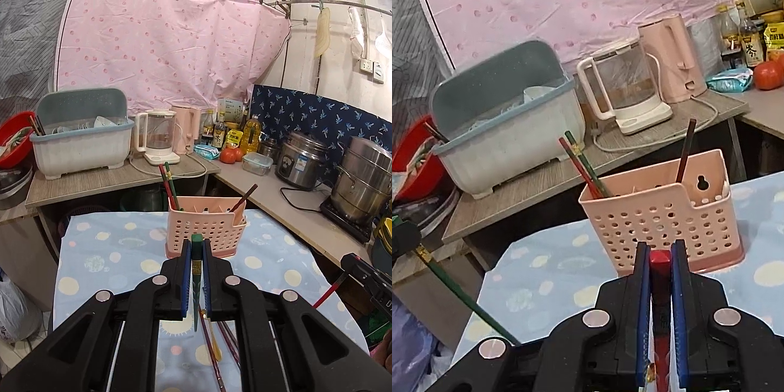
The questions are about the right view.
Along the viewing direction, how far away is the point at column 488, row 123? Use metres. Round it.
Its depth is about 0.75m.

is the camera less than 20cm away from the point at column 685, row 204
no

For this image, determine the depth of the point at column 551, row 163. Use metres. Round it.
Approximately 0.87m.

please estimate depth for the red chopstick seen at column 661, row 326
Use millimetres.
Estimated at 112mm.

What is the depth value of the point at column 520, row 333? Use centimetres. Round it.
It's roughly 47cm from the lens.

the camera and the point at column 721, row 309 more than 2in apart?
yes

